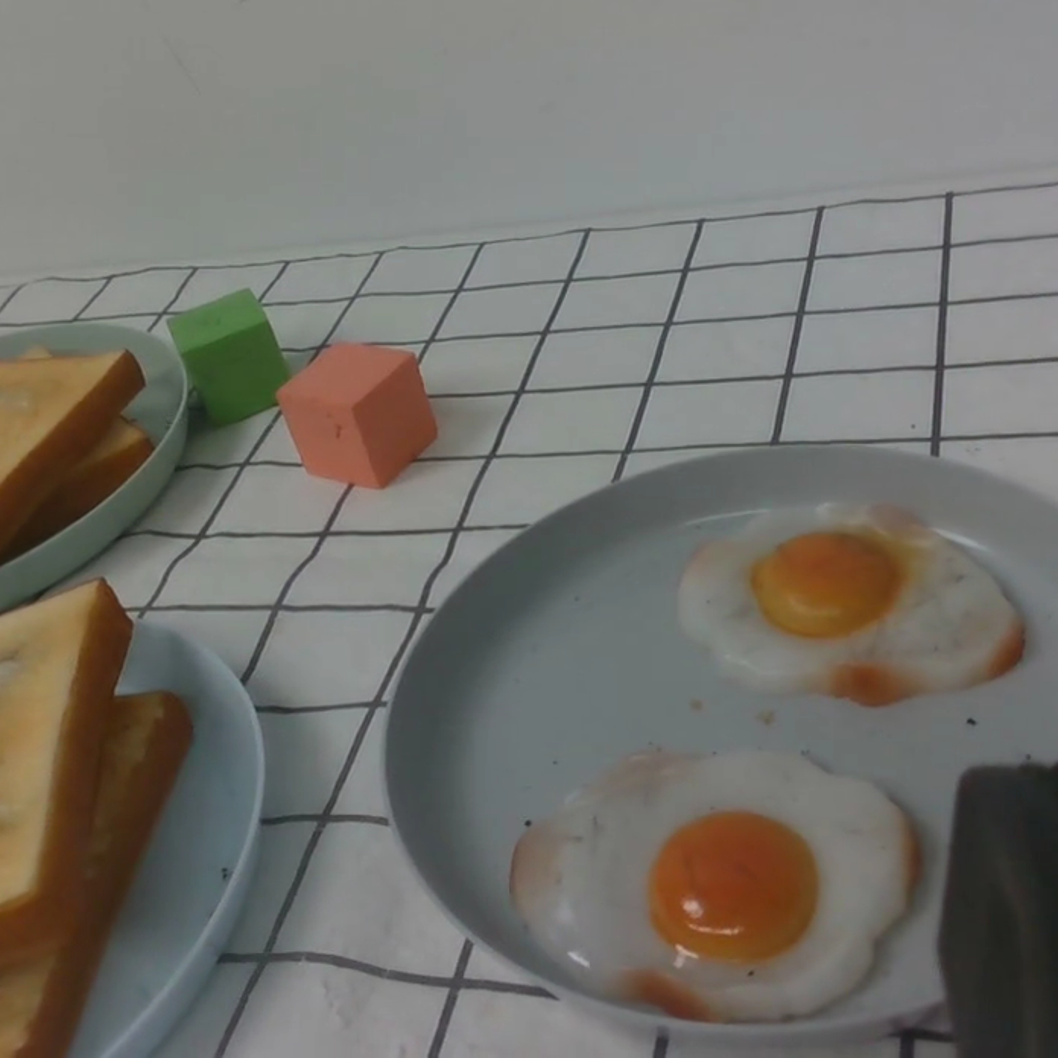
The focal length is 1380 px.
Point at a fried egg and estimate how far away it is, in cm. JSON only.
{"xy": [715, 877], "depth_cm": 29.6}
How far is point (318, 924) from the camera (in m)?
0.326
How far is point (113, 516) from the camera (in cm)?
47.2
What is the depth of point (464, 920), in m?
0.297
